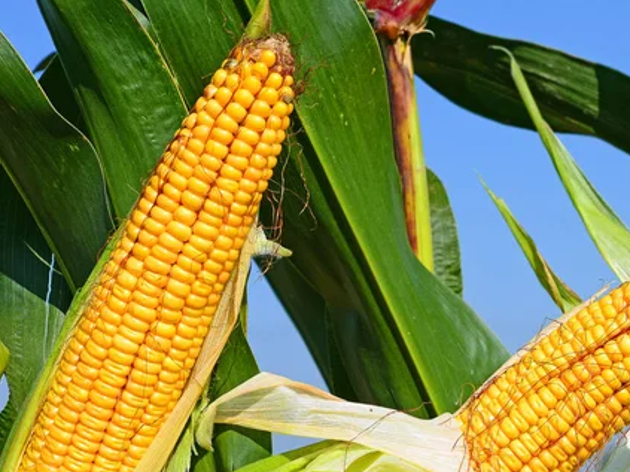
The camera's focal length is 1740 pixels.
If I'm looking through this camera, how far away is the green stalk @ (x=408, y=148)? Answer in a sentence.
The depth is 71.4 cm.
How far off is the green corn leaf @ (x=550, y=85) from whoever took this picture? Tell me briefly.
Roughly 85.0 cm from the viewpoint.
